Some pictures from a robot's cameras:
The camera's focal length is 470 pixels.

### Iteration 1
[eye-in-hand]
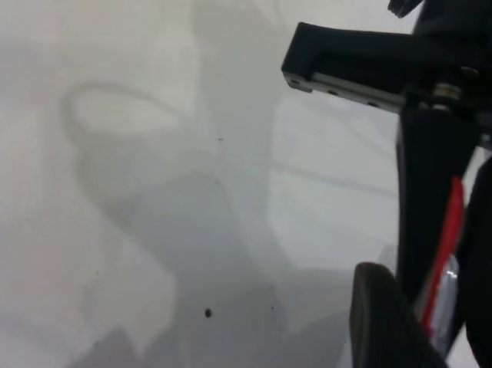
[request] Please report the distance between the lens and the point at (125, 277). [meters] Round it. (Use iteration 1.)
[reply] 0.23
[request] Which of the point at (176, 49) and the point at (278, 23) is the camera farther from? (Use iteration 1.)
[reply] point at (278, 23)

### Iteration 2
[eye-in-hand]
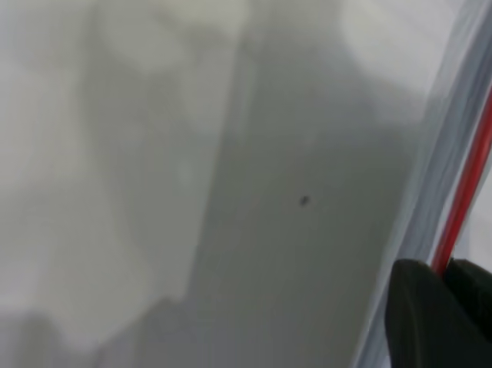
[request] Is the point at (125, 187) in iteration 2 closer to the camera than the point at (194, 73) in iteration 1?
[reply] yes
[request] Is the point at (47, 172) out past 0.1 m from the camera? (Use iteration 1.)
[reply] yes
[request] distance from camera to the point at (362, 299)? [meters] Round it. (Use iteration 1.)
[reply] 0.11
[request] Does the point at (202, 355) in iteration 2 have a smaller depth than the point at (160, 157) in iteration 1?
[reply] yes
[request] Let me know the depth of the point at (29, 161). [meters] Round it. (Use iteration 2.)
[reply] 0.20
